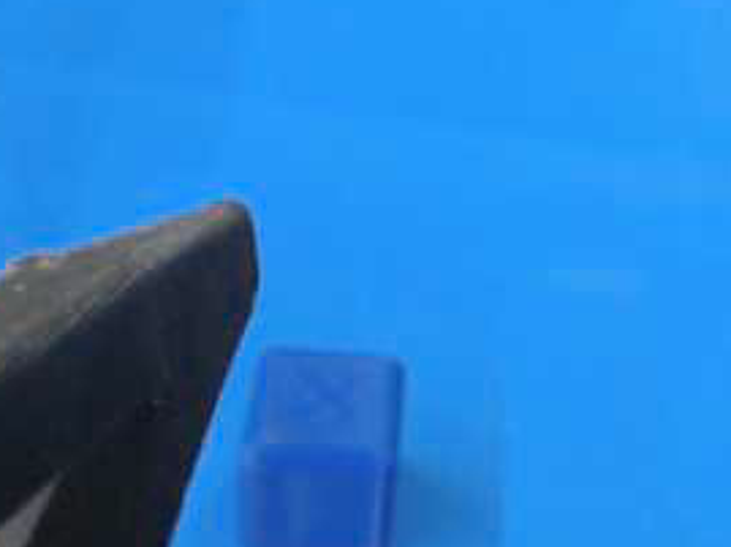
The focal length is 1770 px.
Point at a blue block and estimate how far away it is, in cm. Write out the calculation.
Pixel: (327, 412)
Opposite edges: (243, 451), (395, 463)
Size in the image = √((395 − 243)² + (463 − 451)²) = 152 px
True size ≈ 3.8 cm
Distance = focal length × true size / size in the image = 1770 × 3.8 / 152 = 44.2 cm
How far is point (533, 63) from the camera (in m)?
0.63
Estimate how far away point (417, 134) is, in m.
0.59
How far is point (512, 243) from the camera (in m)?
0.56
